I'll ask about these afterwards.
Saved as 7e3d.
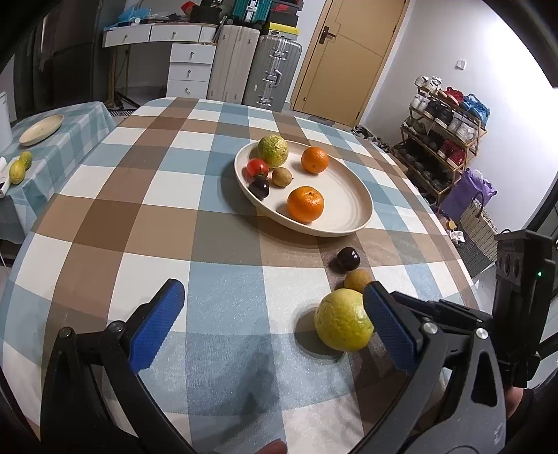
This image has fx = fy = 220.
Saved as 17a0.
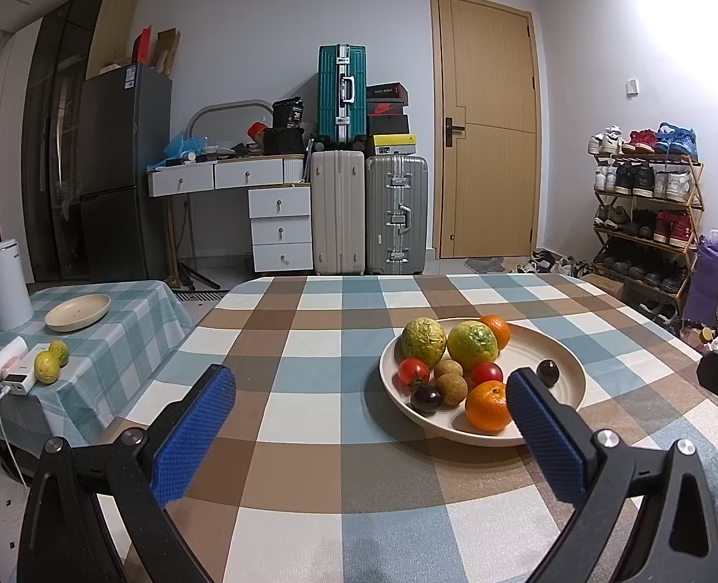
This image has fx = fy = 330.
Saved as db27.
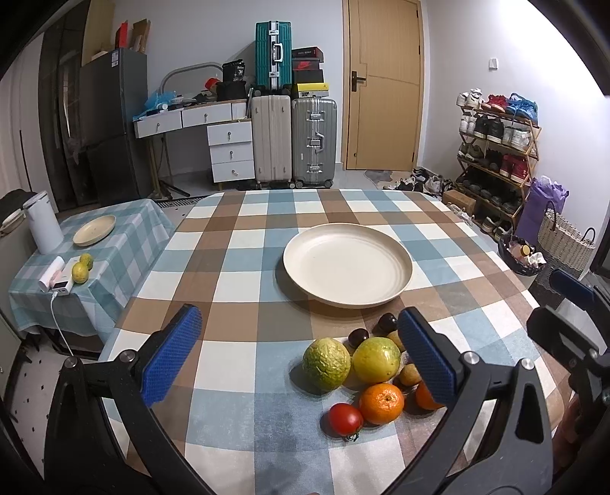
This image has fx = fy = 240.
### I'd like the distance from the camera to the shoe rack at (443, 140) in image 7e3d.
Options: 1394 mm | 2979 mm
1394 mm

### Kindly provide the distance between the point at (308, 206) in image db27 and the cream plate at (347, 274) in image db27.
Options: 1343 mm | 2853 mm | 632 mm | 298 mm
298 mm

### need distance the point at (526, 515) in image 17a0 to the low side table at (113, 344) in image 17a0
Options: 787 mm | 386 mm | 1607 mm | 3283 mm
787 mm

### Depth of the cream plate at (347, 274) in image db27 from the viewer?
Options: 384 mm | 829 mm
384 mm

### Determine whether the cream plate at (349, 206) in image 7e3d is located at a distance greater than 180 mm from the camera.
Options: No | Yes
Yes

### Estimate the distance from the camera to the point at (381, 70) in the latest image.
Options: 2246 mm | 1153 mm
2246 mm

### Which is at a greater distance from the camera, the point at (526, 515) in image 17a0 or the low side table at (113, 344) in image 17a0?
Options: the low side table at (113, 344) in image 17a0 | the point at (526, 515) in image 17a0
the low side table at (113, 344) in image 17a0

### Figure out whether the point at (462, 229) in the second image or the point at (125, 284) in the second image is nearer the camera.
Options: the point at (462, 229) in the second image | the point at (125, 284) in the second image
the point at (125, 284) in the second image

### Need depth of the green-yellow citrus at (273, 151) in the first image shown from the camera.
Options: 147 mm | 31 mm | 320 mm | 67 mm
320 mm

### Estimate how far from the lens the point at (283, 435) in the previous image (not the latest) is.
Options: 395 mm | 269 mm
269 mm

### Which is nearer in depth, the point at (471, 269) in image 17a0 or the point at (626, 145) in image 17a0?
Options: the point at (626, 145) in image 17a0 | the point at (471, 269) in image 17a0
the point at (626, 145) in image 17a0

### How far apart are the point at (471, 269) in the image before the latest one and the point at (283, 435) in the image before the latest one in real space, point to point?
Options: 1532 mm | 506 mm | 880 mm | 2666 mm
2666 mm

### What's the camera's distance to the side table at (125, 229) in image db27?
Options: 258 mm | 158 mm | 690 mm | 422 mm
690 mm

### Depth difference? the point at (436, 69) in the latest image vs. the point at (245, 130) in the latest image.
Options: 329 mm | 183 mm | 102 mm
329 mm

